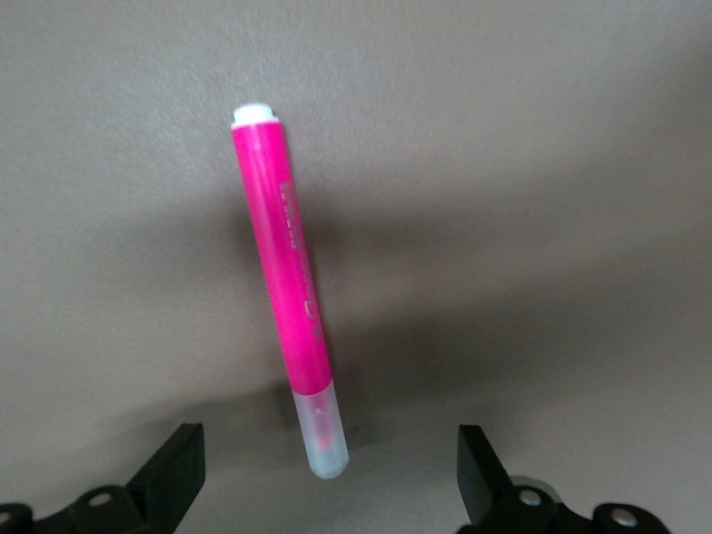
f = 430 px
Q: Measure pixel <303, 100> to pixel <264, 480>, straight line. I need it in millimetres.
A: 138 millimetres
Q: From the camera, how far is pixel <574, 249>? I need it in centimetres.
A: 15.7 centimetres
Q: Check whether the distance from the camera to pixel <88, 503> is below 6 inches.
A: yes
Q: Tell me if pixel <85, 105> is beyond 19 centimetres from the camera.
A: no
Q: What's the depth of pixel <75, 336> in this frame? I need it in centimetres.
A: 14.3 centimetres
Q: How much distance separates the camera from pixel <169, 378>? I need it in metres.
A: 0.151 metres
